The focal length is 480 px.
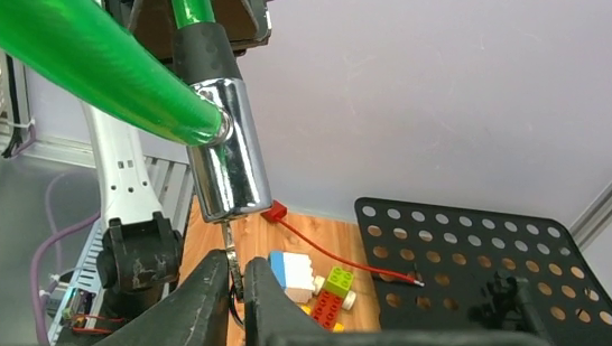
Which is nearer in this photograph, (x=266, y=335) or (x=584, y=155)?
(x=266, y=335)

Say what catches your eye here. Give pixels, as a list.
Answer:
- green cable lock (44, 29)

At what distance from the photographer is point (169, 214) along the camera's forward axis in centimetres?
73.1

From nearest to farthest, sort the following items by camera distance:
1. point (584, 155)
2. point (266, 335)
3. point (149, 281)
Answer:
point (266, 335) → point (149, 281) → point (584, 155)

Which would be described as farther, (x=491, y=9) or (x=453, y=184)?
(x=453, y=184)

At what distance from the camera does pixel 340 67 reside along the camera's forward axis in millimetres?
737

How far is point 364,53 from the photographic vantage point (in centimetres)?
72.5

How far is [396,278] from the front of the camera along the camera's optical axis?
69.5cm

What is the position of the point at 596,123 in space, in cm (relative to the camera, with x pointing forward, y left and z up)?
(81.5, -45.7, 7.6)

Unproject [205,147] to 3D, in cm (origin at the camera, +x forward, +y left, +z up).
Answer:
(12.1, 2.6, 0.6)

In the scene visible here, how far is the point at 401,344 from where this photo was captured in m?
0.03

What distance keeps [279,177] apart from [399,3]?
0.34m

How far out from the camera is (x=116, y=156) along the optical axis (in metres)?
0.51

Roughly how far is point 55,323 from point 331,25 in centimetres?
53.4

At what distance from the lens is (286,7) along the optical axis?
678mm

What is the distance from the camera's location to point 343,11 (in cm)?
68.8

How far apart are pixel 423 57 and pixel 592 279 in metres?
0.45

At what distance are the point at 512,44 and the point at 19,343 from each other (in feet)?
2.48
